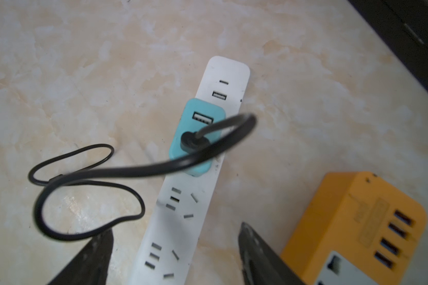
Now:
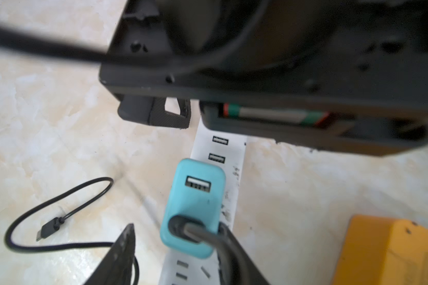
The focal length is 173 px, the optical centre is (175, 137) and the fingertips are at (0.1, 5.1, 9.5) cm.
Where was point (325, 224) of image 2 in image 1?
[302, 177]
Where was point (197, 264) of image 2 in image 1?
[188, 191]
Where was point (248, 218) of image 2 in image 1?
[235, 166]
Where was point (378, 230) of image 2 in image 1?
[344, 180]
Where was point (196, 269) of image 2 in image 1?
[187, 195]
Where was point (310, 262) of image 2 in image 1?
[283, 205]
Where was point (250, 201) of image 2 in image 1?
[240, 153]
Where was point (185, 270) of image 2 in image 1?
[178, 195]
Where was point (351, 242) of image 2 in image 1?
[321, 192]
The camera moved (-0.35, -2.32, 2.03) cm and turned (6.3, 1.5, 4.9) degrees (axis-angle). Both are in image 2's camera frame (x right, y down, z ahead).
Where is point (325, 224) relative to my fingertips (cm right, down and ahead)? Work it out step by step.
In image 1: (302, 177)
Lens distortion: small
With the camera's turn undone = (302, 177) rotated by (-6.3, -1.5, -4.9) degrees = (302, 186)
Shift in y = 186 - 224 = -38 px
Pixels from centre = 186 - 137 = 49 px
Depth = (focal length * move down - pixels from centre * move ahead) / shift = (173 * (-2.32) - 49 * 2.03) / (-38) = (-401.36 - 99.47) / (-38) = -500.83 / (-38) = 13.2 cm
Right of the camera ~ 11.5 cm
Down from the camera ~ 6.2 cm
Offset = (right, down, depth) - fingertips = (11.5, 6.2, 13.2) - (0.1, 5.1, 9.5) = (11.4, 1.1, 3.7) cm
Would closing now pinch that exact spot? no
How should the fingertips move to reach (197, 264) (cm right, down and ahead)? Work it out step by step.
In image 1: (188, 191)
Lens distortion: small, but non-square pixels can throw off triangulation
Depth ~ 11.3 cm
Right of the camera ~ 1.5 cm
Down from the camera ~ 7.7 cm
Offset = (right, down, depth) - fingertips = (1.5, 7.7, 11.3) - (0.1, 5.1, 9.5) = (1.4, 2.6, 1.8) cm
Would closing now pinch that exact spot? no
